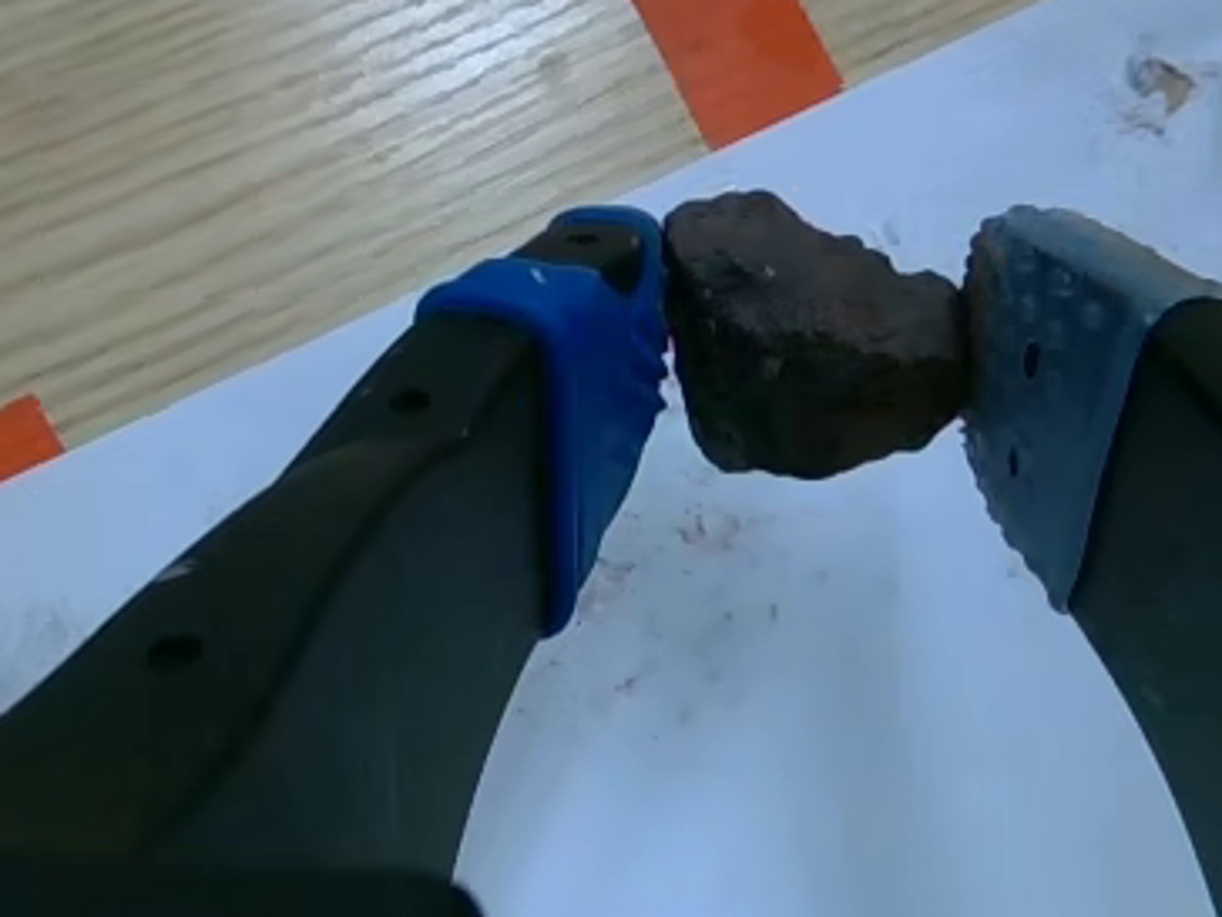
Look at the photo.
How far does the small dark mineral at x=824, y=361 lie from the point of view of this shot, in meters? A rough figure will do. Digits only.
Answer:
0.13
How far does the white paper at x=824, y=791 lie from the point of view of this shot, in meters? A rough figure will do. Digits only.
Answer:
0.15
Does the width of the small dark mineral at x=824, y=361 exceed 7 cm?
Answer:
No
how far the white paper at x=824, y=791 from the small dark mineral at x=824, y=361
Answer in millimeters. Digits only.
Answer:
53
